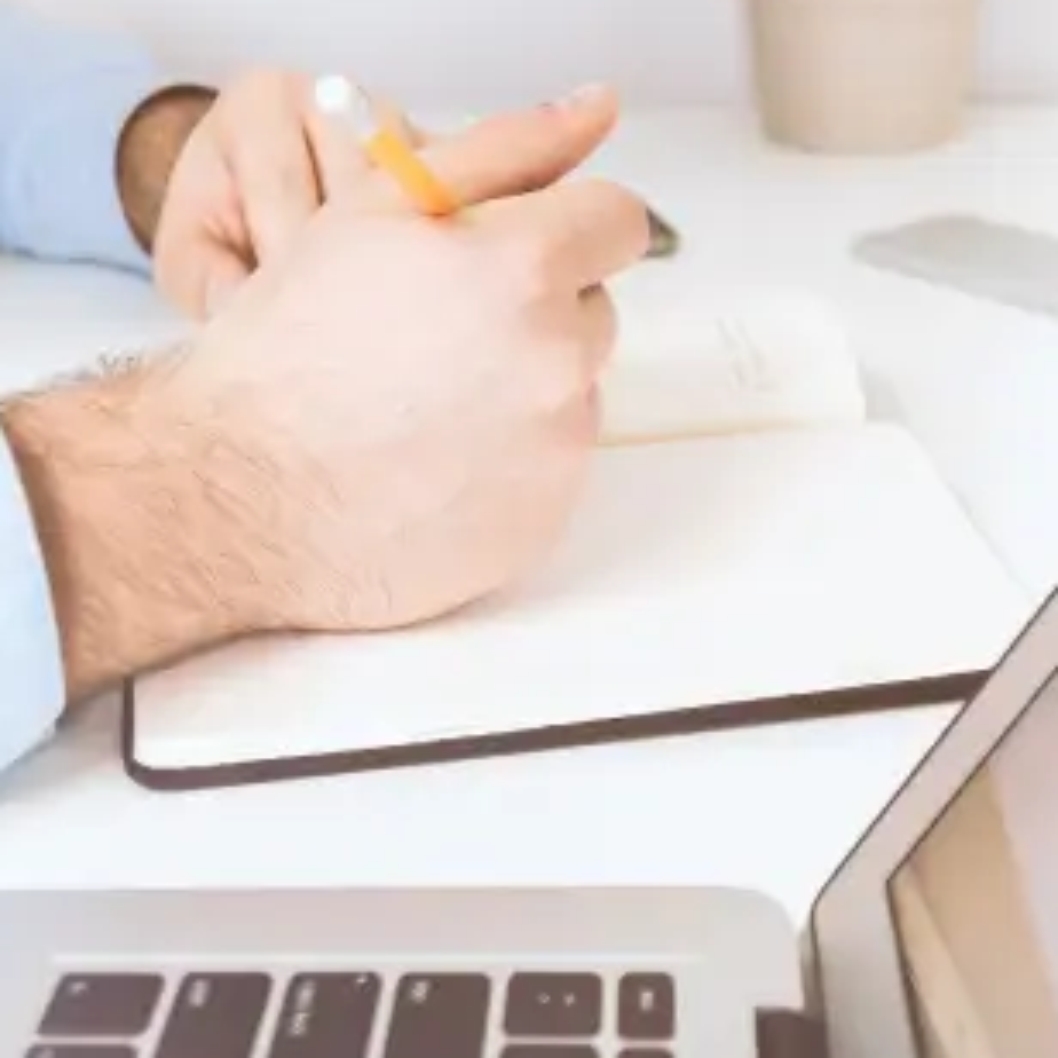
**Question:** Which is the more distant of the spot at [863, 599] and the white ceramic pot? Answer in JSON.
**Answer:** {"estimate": "white ceramic pot"}

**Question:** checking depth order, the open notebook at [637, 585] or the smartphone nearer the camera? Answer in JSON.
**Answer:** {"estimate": "open notebook"}

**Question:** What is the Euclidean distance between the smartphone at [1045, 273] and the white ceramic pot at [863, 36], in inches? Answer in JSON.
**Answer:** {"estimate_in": 7.8}

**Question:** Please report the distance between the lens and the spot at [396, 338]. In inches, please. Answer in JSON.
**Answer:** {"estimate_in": 32.6}

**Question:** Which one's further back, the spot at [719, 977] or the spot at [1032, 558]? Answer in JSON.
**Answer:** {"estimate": "spot at [1032, 558]"}

